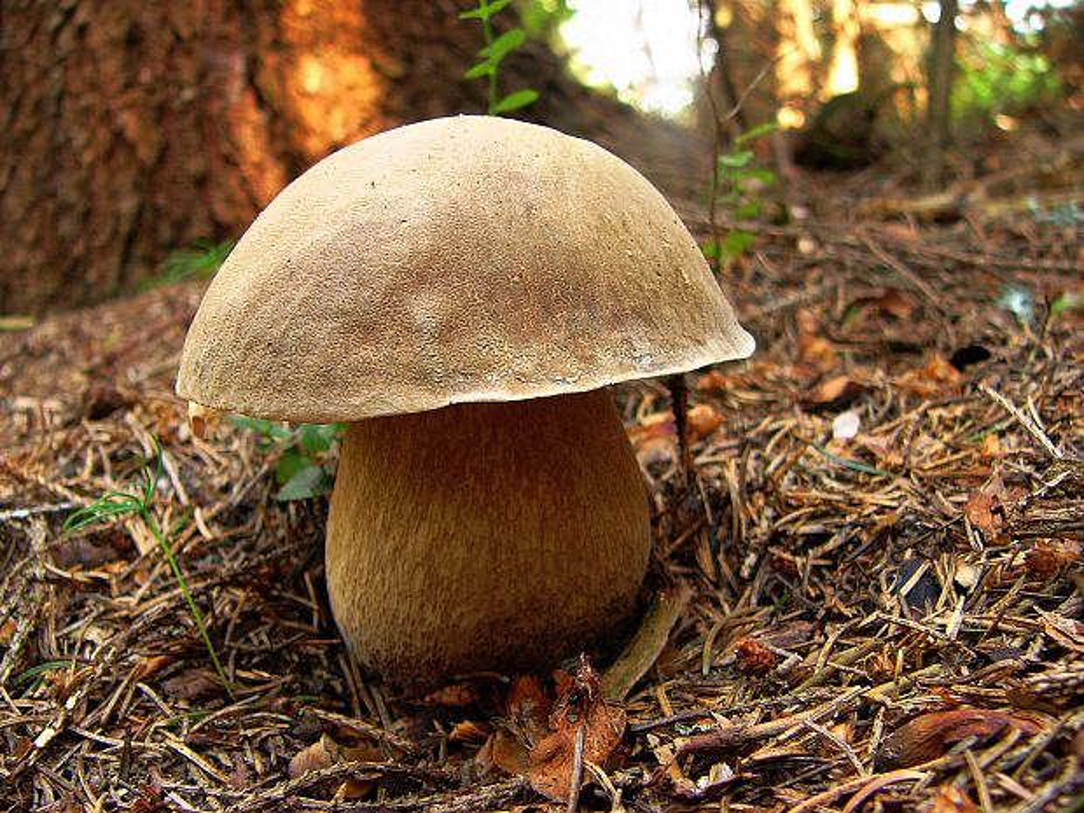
[INFO] approx. length of the fallen leaf @ (x=943, y=735): 3.0 centimeters.
[INFO] farther item, the fallen leaf @ (x=943, y=735) vs the thick mushroom stem @ (x=485, y=537): The thick mushroom stem.
[INFO] distance from camera to the twig @ (x=1025, y=422): 28.6 centimeters.
[INFO] depth of the green plant @ (x=149, y=520): 28.6 centimeters.
[INFO] the thick mushroom stem @ (x=485, y=537) - width: 6.9 centimeters.
[INFO] width of the green plant @ (x=149, y=520): 2.5 centimeters.
